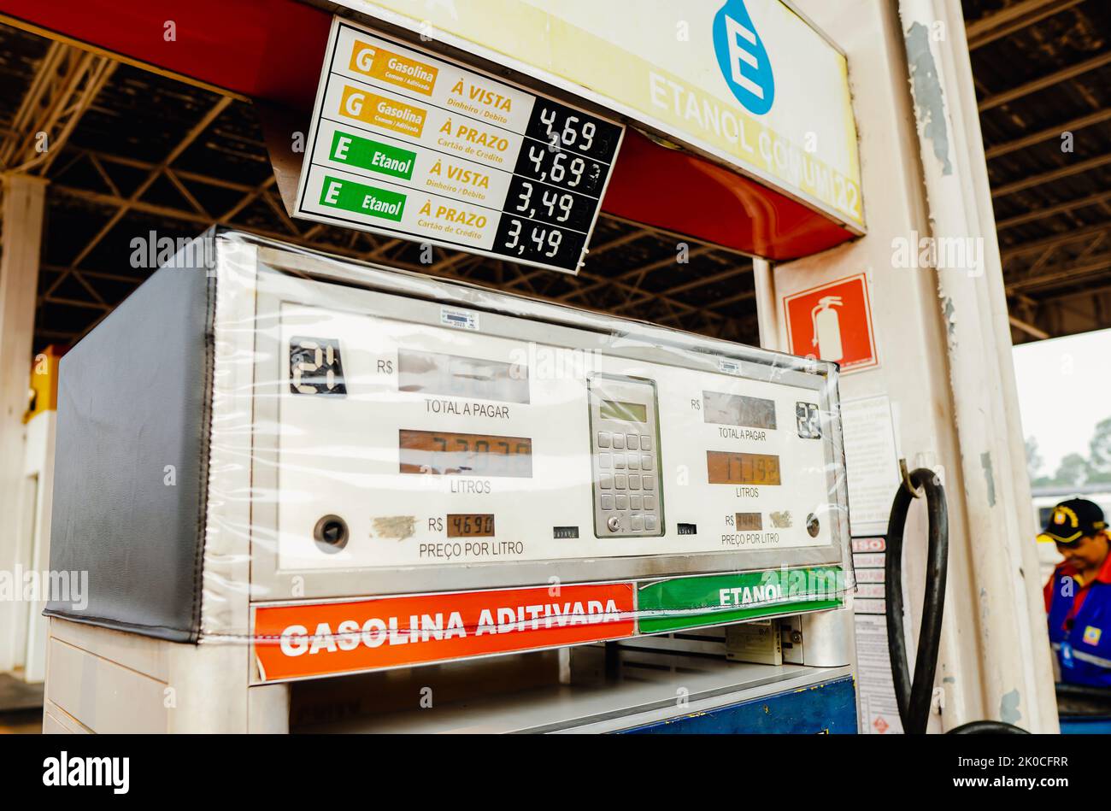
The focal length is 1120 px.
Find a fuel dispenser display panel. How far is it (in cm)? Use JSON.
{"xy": [532, 443], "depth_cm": 163.2}
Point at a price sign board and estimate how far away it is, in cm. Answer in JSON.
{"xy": [450, 155], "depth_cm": 195.3}
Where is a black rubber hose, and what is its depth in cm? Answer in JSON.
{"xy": [930, 610], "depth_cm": 204.2}
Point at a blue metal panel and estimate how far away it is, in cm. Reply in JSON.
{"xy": [773, 714], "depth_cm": 183.1}
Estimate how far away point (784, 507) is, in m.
2.00
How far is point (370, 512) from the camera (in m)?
1.45
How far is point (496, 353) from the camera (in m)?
1.61
